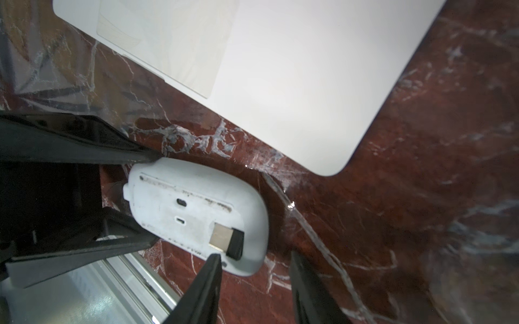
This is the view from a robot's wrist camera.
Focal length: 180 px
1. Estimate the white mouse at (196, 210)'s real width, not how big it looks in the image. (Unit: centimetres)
Approximately 5.3 centimetres.
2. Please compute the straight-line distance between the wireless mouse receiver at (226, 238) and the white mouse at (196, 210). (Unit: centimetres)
Roughly 2.3 centimetres.
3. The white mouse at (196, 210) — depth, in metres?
Roughly 0.107 metres from the viewpoint.
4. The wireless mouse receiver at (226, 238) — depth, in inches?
The camera is 3.9 inches from the wireless mouse receiver at (226, 238).
